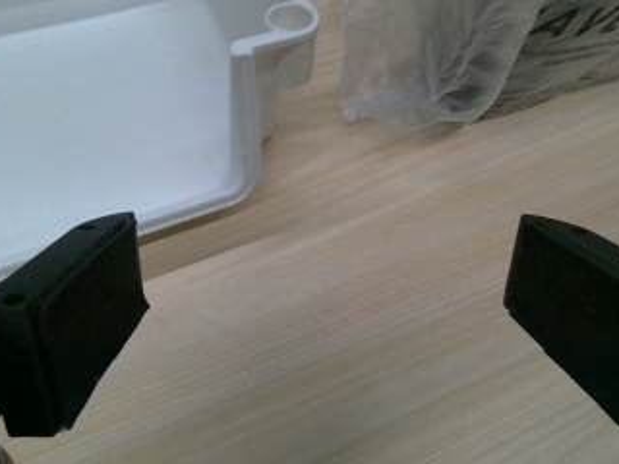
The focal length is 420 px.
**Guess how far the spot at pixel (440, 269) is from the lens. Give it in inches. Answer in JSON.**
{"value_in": 7.6}

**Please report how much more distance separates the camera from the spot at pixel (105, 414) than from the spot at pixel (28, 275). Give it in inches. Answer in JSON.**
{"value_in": 3.4}

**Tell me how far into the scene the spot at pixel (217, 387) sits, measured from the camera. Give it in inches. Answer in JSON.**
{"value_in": 6.4}

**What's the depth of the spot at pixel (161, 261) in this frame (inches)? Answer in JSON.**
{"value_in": 7.3}

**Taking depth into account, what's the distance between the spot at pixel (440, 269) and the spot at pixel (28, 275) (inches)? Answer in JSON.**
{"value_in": 6.5}

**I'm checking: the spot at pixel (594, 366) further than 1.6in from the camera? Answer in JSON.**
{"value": true}

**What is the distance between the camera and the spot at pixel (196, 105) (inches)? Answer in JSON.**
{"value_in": 9.1}

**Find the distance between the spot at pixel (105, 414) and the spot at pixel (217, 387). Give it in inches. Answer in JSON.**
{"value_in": 1.7}

